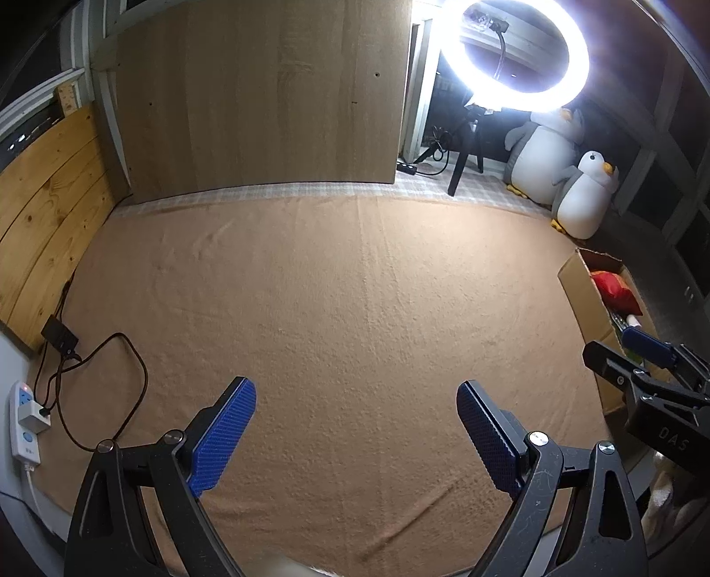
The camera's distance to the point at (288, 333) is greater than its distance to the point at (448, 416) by 4.1 cm.
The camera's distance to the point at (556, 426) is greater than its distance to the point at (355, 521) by 5.2 cm.
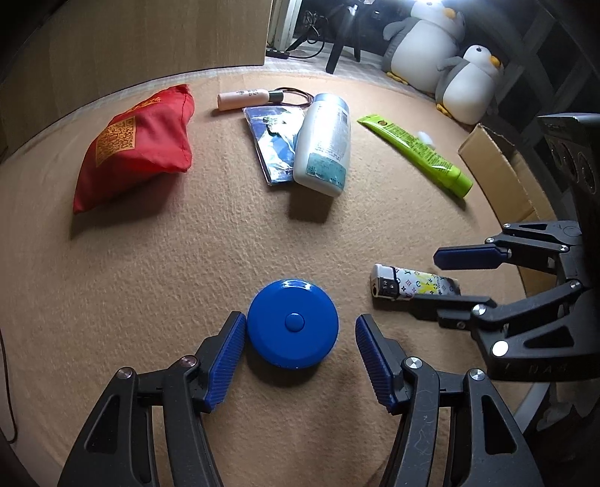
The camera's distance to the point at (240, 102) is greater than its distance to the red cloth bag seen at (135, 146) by 8.2 cm.
